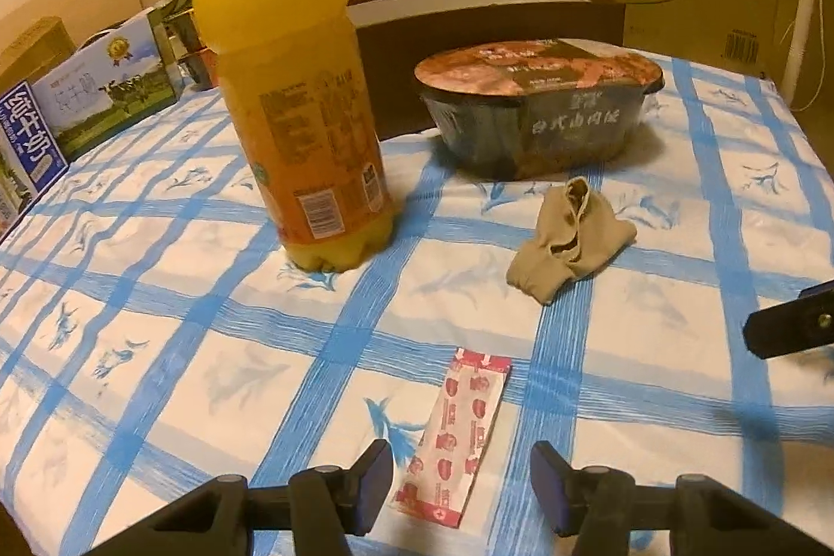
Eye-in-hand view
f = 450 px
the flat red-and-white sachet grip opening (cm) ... 3.0
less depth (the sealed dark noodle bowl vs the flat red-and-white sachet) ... flat red-and-white sachet
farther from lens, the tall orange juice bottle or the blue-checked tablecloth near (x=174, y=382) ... blue-checked tablecloth
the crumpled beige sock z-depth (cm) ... 26.5
